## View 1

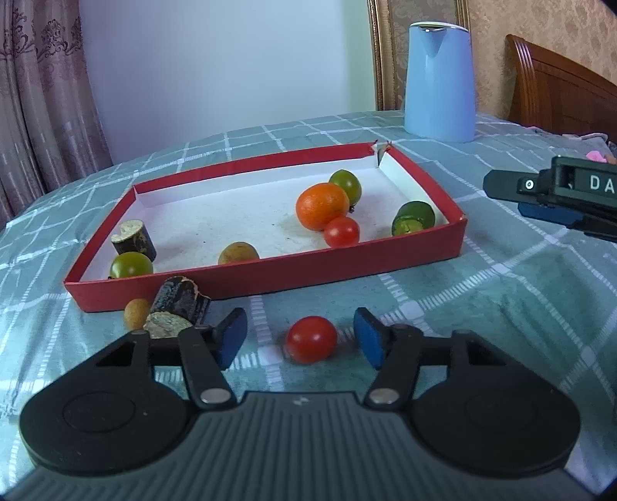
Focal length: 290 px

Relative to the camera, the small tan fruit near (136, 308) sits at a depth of 15.9 centimetres.
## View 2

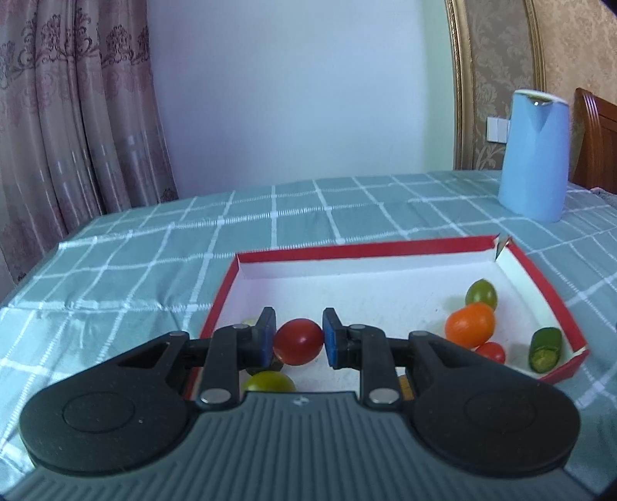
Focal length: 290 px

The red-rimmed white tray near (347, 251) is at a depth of 30.4 centimetres.
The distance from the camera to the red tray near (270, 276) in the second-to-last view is 18.0 centimetres.
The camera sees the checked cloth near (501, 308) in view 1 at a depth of 14.9 centimetres.
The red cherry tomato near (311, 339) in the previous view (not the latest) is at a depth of 13.7 centimetres.
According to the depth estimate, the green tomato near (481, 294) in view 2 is 21.4 centimetres from the camera.
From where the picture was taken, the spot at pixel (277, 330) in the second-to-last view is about 16.6 centimetres away.
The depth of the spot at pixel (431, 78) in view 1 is 41.1 centimetres.
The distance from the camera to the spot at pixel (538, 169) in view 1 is 33.7 centimetres.
